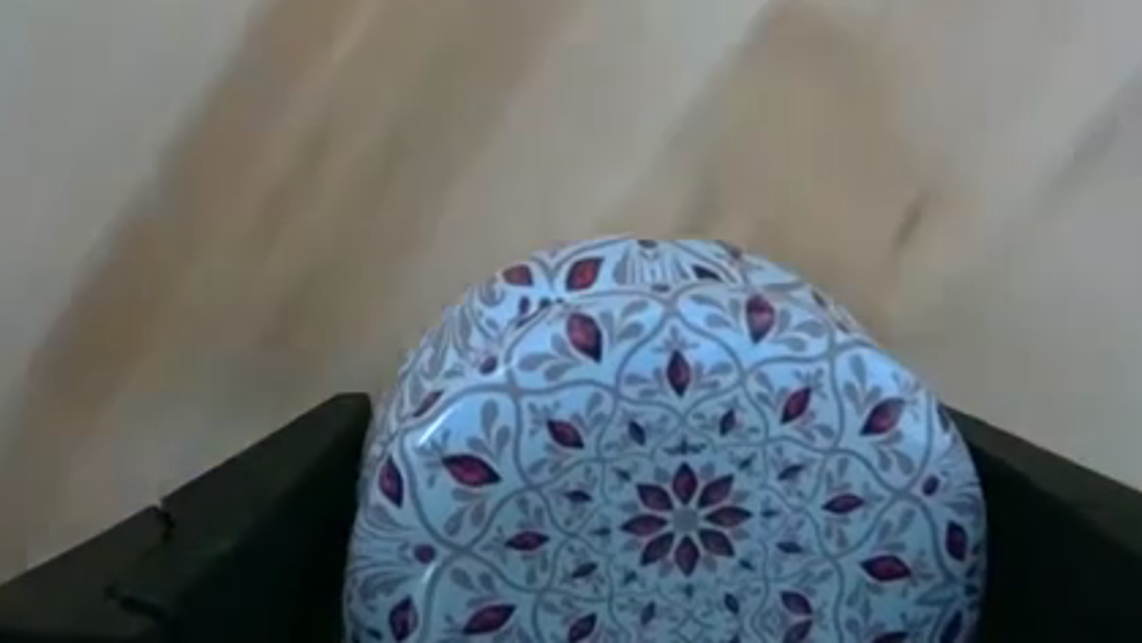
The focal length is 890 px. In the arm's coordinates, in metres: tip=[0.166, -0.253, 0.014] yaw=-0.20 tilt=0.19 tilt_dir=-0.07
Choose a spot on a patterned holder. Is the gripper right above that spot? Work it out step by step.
Patterned holder: pixel (666, 497)
Spot straight below the gripper: (639, 435)
Error right in the picture ~ -0.004 m
Error up in the picture ~ 0.006 m (measured in the arm's xy plane; from this camera angle, the point appears below the landing spot)
Picture right, in the arm's axes = (cos(yaw), sin(yaw)) = (cos(-0.20), sin(-0.20)) = (0.980, -0.199)
Picture up, in the arm's axes = (-sin(yaw), cos(yaw)) = (0.199, 0.980)
Move = error right * picture right + error up * picture up = -0.004 * (0.980, -0.199) + 0.006 * (0.199, 0.980) = (-0.003, 0.007) m
New position = tip + move = (0.166, -0.253) + (-0.003, 0.007) = (0.163, -0.246) m
Distance to move = sqrt((-0.003)**2 + 0.007**2) = 0.008 m
Lined up (within 0.02 m)? 0.008 < 0.02, so yes
